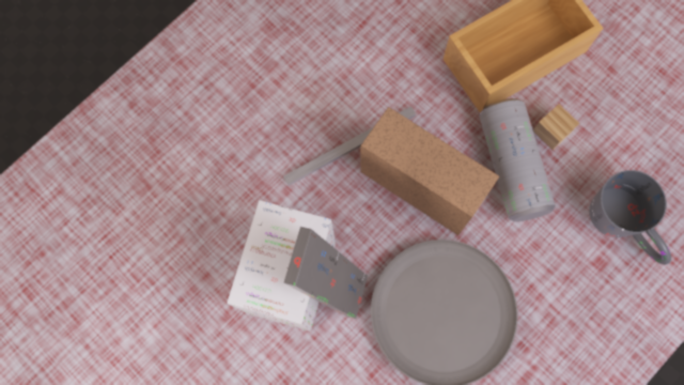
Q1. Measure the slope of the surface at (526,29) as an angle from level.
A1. 0 degrees

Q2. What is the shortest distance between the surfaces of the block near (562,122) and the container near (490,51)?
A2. 1.7 inches

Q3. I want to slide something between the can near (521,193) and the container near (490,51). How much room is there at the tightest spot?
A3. 0.2 inches

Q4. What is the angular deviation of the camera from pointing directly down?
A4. 14 degrees

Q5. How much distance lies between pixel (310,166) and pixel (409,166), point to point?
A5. 5.9 inches

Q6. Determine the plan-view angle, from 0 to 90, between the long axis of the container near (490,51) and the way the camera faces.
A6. 64 degrees

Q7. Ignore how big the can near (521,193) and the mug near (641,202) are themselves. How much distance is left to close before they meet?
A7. 1.7 inches

